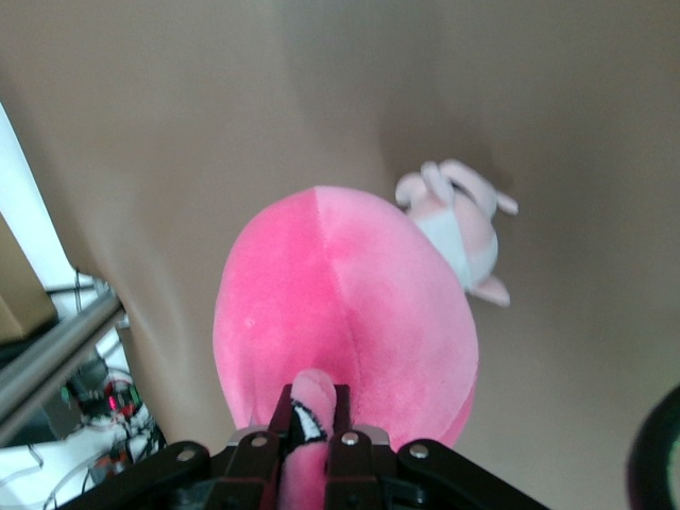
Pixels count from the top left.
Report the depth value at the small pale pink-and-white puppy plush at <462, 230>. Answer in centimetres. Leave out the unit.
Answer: 39
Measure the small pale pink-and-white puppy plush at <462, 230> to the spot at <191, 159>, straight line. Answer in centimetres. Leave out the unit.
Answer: 35
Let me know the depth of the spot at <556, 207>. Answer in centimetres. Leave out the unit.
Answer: 53
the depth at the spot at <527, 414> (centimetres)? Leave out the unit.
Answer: 66
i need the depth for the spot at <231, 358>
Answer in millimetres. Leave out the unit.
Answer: 175
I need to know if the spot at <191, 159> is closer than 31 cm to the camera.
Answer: No.
